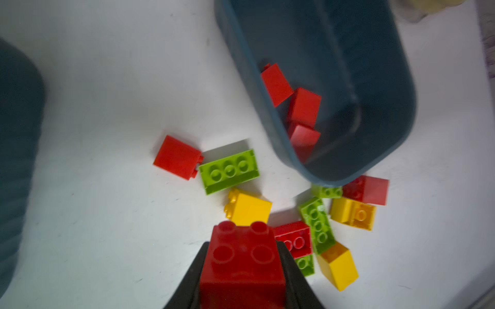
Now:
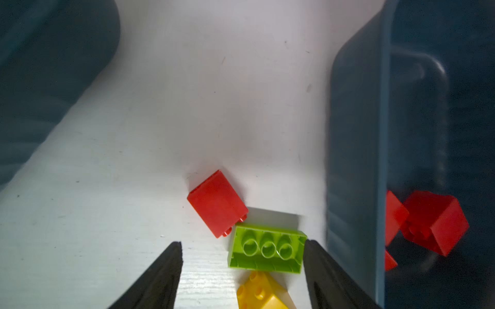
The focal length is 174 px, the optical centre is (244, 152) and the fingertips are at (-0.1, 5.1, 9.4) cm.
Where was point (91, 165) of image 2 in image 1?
[76, 177]
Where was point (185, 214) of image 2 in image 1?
[161, 177]
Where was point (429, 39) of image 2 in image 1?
out of view
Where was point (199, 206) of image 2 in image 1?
[165, 165]
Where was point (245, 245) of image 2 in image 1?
[213, 177]
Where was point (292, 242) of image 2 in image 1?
[247, 158]
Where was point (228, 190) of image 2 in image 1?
[180, 145]
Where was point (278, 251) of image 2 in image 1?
[239, 169]
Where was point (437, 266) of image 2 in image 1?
[363, 122]
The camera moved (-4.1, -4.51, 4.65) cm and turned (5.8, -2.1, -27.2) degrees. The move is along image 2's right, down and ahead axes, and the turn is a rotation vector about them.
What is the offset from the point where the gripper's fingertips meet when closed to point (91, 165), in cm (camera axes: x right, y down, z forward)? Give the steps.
Match in image 1: (76, 177)
Lens distortion: small
Without the rotation = (76, 177) rotated by (-5.8, 2.1, 27.2) degrees = (91, 118)
Shift in y = 118 - 165 = -47 px
Pixels from centre = 118 - 152 = -34 px
Depth = (focal length · move down - pixels from centre · move ahead) / shift = (174 · (-4.51) - (-34) · 4.65) / (-47) = (-784.74 - (-158.1)) / (-47) = -626.64 / (-47) = 13.3 cm
Right of the camera = (x - centre x) · depth / focal length = (91 - 244) · 13.3 / 174 = -11.7 cm
Down from the camera = (y - centre y) · depth / focal length = (165 - 152) · 13.3 / 174 = 1.0 cm
Offset = (right, down, depth) - fingertips = (-11.7, 1.0, 13.3) - (-0.1, 5.1, 9.4) = (-11.6, -4.1, 3.9) cm
Would the fingertips close on that exact spot? no
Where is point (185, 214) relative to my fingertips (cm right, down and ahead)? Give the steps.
Match in image 1: (161, 177)
Lens distortion: small
Without the rotation = (161, 177) rotated by (-5.8, 2.1, 27.2) degrees = (162, 155)
Shift in y = 155 - 214 = -59 px
Pixels from centre = 155 - 152 = 3 px
Depth = (focal length · move down - pixels from centre · move ahead) / shift = (174 · (-4.51) - 3 · 4.65) / (-59) = (-784.74 - 13.95) / (-59) = -798.69 / (-59) = 13.5 cm
Right of the camera ≈ -4.5 cm
Down from the camera ≈ 4.5 cm
Offset = (right, down, depth) - fingertips = (-4.5, 4.5, 13.5) - (-0.1, 5.1, 9.4) = (-4.4, -0.6, 4.1) cm
Would the fingertips close on that exact spot? no
